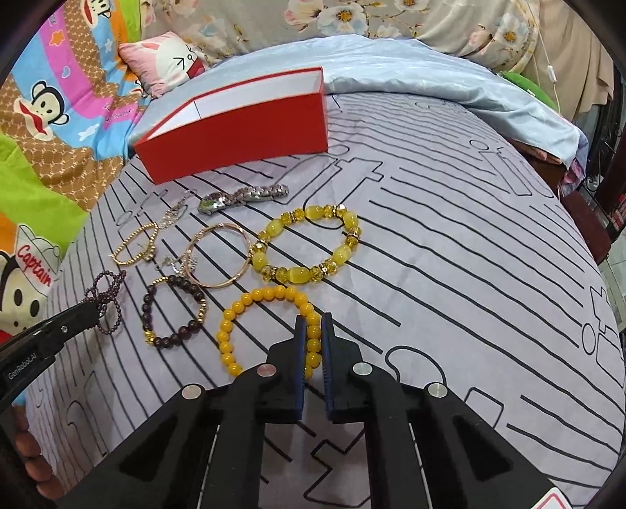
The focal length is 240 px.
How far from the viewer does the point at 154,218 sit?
21.5cm

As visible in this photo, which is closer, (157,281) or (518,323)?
(518,323)

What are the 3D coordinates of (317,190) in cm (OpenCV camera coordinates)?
(0.3, -6.0, 19.6)

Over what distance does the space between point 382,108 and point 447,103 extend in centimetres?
15.4

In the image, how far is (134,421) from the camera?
0.332ft

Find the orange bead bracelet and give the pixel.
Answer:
[266, 325]

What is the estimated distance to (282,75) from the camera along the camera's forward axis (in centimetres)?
29.5

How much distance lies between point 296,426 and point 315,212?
141 mm

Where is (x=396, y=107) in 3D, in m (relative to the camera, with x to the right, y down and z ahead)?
(0.123, -0.234, 0.294)

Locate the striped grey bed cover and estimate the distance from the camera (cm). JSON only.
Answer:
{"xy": [450, 274], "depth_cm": 13.6}

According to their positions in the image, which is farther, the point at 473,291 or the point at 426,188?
the point at 426,188

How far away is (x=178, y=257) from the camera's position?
179 mm

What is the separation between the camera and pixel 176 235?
7.62 inches

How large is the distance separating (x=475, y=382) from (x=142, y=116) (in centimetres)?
82.9

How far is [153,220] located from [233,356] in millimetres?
182

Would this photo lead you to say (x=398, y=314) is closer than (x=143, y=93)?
Yes

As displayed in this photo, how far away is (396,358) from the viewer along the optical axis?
11.5 cm

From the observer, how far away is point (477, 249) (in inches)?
5.56

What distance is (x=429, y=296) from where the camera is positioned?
0.429 ft
